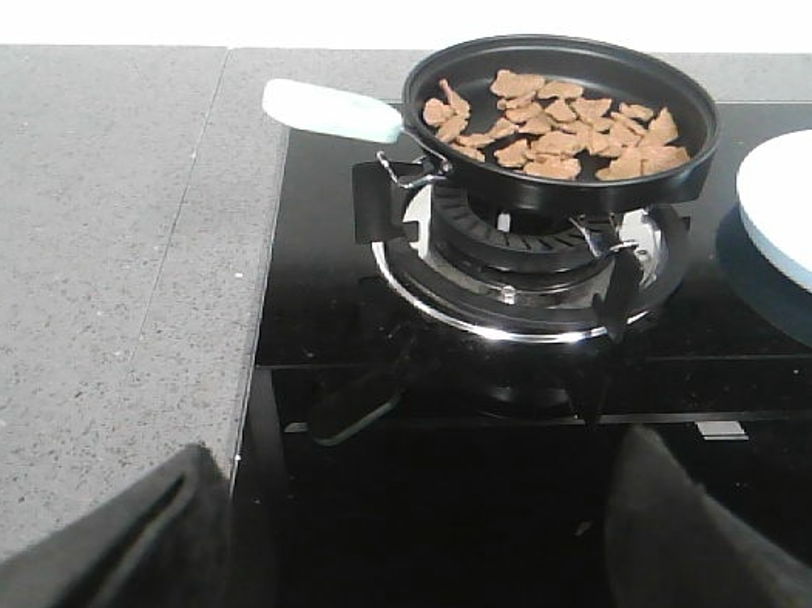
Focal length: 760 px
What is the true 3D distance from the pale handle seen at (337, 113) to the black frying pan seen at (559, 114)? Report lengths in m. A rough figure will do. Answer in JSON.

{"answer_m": 0.14}

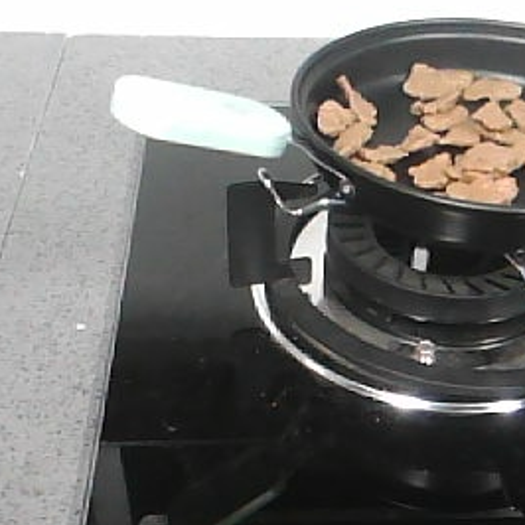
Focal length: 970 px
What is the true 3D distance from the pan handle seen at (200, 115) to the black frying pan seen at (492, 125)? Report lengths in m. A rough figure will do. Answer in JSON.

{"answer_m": 0.14}

